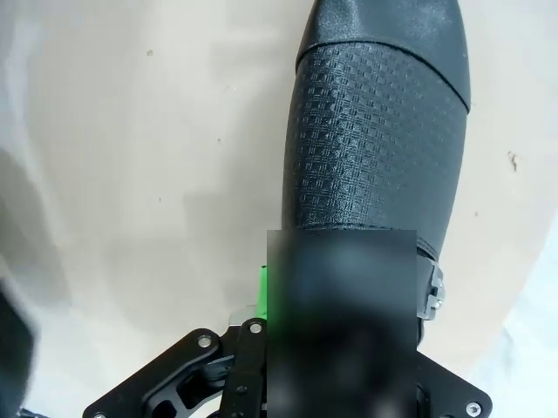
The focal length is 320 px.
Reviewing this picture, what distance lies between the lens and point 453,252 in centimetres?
20.4

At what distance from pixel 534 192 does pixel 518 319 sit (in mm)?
1335

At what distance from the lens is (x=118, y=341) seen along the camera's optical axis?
24.3 cm

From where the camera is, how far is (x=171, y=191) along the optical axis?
7.06 inches

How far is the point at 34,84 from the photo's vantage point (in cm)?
14.2

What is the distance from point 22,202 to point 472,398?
277 mm

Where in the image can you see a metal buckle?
(433, 288)

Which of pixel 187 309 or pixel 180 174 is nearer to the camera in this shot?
pixel 180 174

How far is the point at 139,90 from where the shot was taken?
15.1cm

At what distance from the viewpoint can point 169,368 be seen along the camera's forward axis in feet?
0.28

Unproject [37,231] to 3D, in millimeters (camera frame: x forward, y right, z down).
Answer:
(191, -184, 11)

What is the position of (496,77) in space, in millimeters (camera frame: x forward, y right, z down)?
(147, 131, -84)

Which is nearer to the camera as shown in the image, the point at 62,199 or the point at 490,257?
the point at 62,199

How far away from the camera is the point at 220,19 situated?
0.444 ft

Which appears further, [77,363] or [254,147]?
[77,363]

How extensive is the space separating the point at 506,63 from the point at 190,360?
224 mm

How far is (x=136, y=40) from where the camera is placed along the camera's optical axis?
0.14 meters

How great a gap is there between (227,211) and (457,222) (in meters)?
0.15
